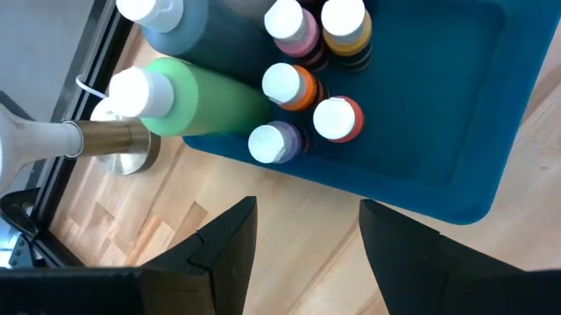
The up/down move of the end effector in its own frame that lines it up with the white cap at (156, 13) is 7.7 cm up.
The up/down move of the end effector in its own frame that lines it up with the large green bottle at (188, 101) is 3.1 cm up.
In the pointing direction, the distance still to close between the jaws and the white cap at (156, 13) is 6.8 cm.
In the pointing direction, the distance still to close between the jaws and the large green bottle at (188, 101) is 7.6 cm.
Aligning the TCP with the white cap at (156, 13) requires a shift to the left.
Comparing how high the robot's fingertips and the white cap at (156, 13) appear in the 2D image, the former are lower.
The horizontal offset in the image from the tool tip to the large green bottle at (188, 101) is 6.8 cm left.
